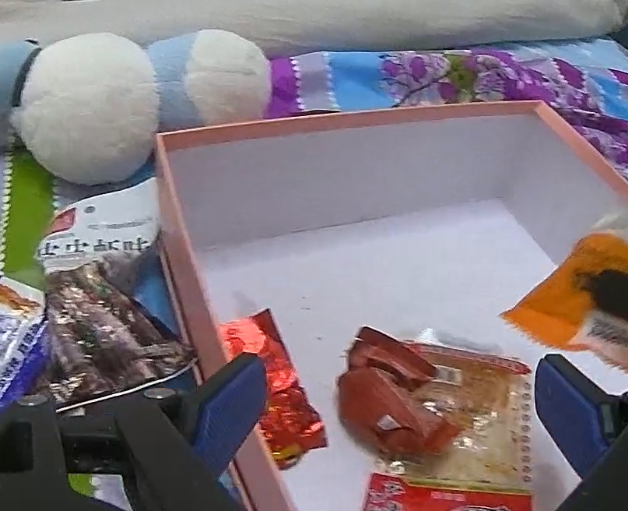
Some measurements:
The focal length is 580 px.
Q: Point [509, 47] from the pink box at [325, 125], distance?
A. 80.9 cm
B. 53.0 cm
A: B
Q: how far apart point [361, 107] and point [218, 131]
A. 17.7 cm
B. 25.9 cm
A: B
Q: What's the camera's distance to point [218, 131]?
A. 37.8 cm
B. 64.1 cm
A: A
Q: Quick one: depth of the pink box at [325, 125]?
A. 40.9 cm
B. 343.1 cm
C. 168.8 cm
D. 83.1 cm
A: A
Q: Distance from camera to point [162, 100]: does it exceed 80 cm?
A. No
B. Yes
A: A
